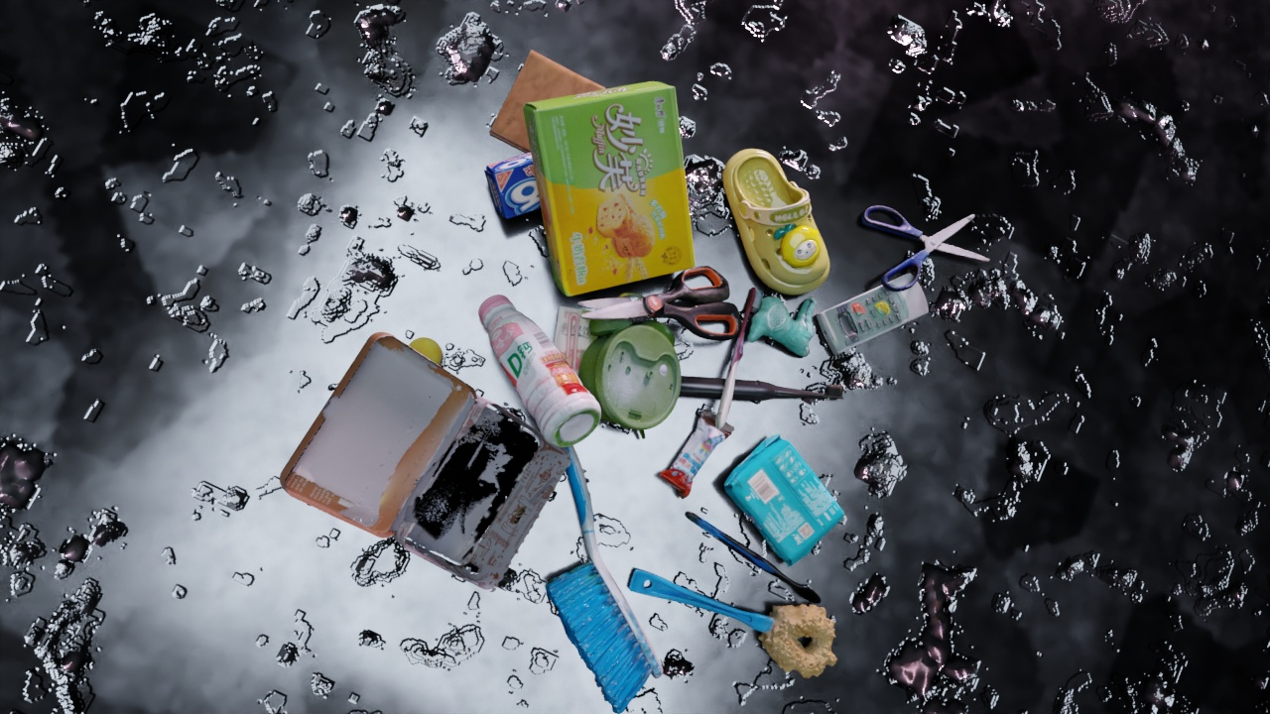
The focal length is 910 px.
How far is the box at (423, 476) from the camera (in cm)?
93.4
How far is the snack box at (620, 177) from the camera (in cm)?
100.8
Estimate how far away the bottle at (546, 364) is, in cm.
99.4
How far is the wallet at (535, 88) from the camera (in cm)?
108.6
